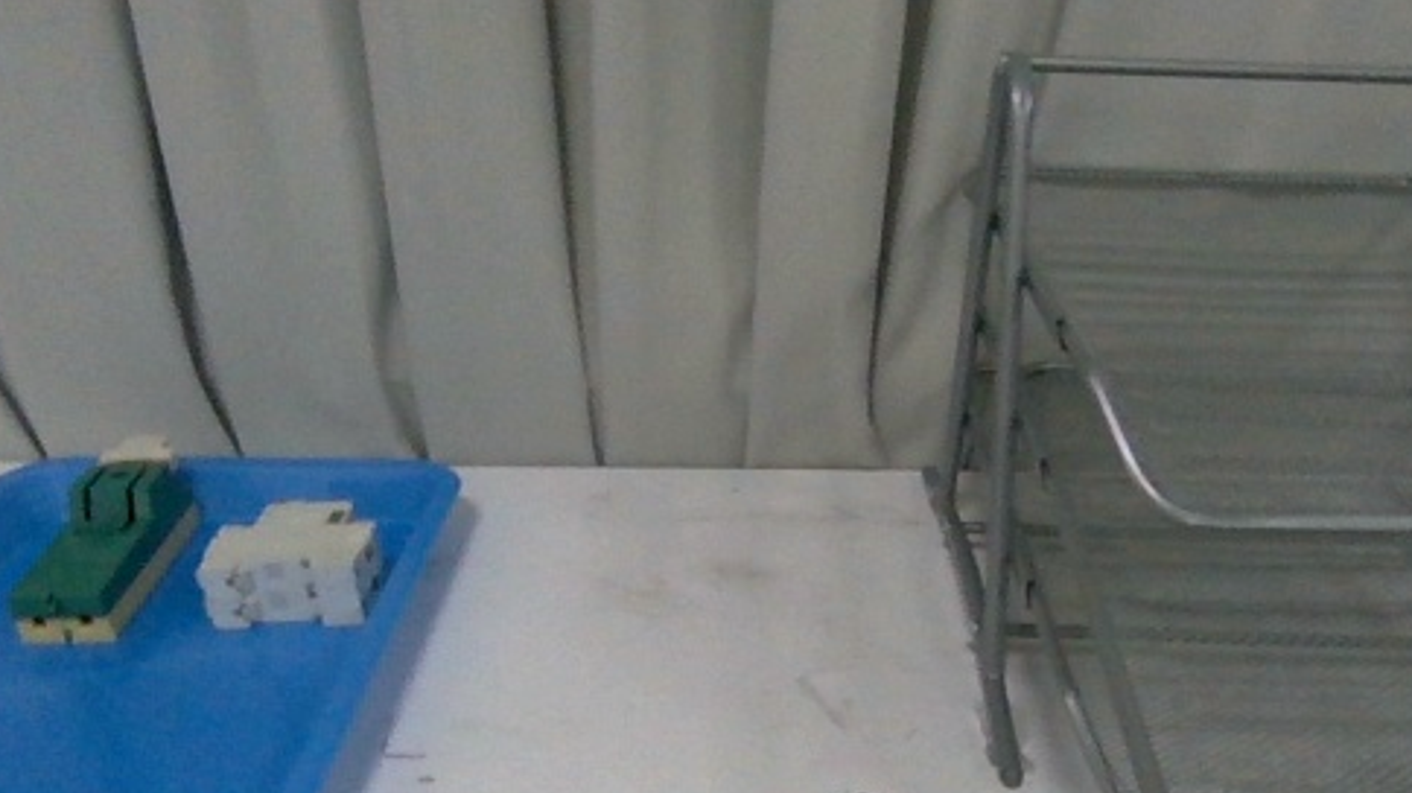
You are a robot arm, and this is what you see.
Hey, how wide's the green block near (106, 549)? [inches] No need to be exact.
Approx. 2 in
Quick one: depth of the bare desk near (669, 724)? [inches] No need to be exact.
Approx. 20 in
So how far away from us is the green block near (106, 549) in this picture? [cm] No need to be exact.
Approx. 57 cm
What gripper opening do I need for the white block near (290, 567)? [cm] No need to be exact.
Approx. 8 cm
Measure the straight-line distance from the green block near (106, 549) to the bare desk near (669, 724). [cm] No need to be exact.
Approx. 30 cm
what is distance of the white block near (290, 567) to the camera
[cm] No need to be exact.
Approx. 55 cm
